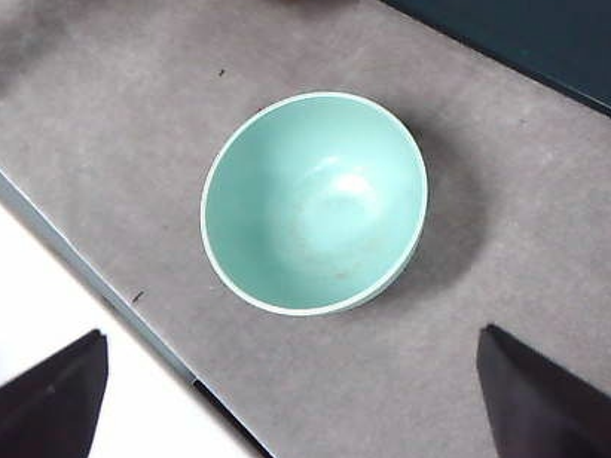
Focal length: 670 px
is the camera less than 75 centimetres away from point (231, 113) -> yep
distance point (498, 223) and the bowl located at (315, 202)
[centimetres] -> 10.3 centimetres
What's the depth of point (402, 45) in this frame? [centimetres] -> 41.1 centimetres
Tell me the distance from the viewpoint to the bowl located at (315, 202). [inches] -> 15.4 inches
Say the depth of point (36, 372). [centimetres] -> 10.4 centimetres
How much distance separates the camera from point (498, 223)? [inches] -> 14.2 inches
